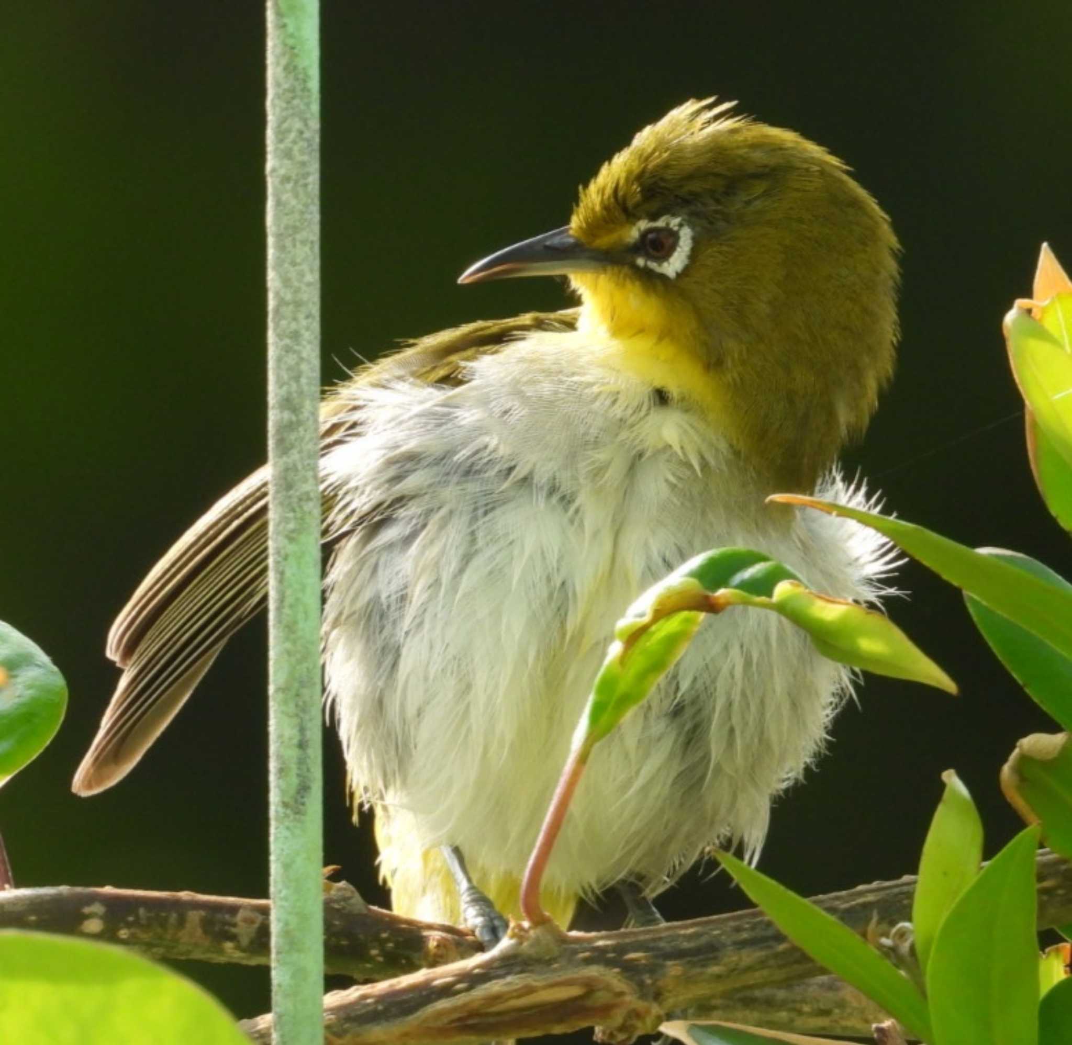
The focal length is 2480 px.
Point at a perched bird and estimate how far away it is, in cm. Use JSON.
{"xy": [576, 524], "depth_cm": 19.9}
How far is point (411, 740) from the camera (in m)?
0.208
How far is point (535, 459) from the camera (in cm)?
20.1
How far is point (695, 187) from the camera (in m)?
0.214
